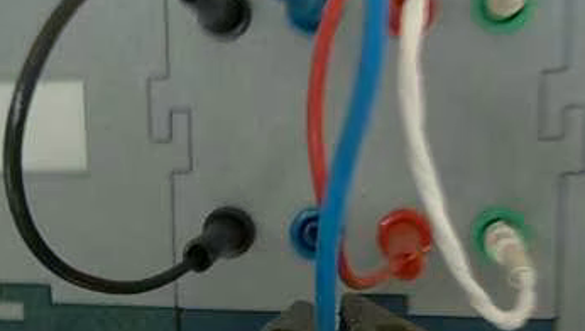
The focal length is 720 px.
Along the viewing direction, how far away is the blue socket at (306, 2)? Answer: Roughly 0.178 metres from the viewpoint.
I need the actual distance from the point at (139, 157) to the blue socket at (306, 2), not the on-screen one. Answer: Close to 0.061 metres.
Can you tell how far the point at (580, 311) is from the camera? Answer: The camera is 0.179 metres from the point at (580, 311).
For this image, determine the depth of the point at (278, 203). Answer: 0.189 metres, roughly.
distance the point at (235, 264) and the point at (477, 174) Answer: Roughly 0.067 metres.
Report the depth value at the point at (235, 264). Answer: Close to 0.193 metres.
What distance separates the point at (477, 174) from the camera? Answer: I'd estimate 0.180 metres.
